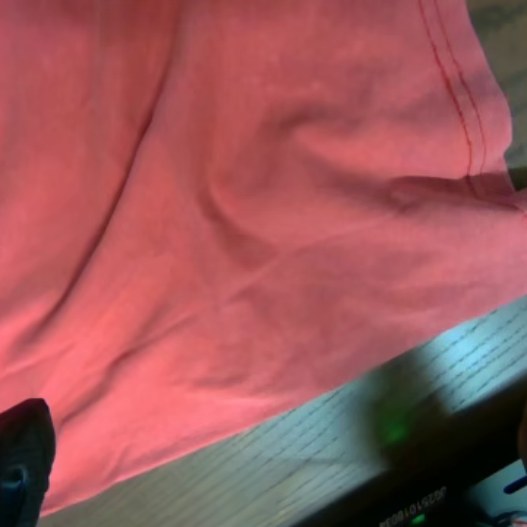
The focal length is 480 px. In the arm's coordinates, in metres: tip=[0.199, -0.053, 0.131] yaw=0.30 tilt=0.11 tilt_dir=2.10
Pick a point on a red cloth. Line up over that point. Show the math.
Red cloth: pixel (158, 220)
Spot straight below the gripper: (291, 239)
Gap right in the image ≈ -0.064 m
Gap up in the image ≈ 0.008 m
Image right, in the arm's axes = (cos(yaw), sin(yaw)) = (cos(0.30), sin(0.30)) = (0.955, 0.296)
Image up, in the arm's axes = (-sin(yaw), cos(yaw)) = (-0.296, 0.955)
Move = gap right * image right + gap up * image up = -0.064 * (0.955, 0.296) + 0.008 * (-0.296, 0.955) = (-0.063, -0.011) m
Goal = tip + move = (0.199, -0.053) + (-0.063, -0.011) = (0.136, -0.064) m
Length of the move = sqrt((-0.063)^2 + (-0.011)^2) = 0.064 m
Already lined up (within 0.02 m)? 0.064 >= 0.02, so no
